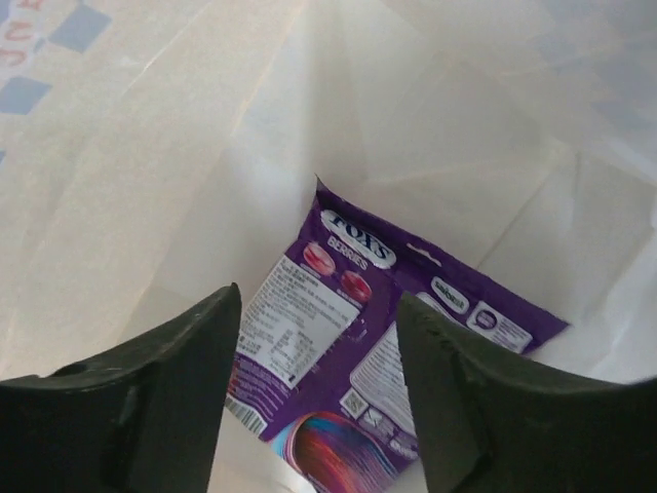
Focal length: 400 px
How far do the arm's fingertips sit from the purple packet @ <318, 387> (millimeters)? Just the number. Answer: 89
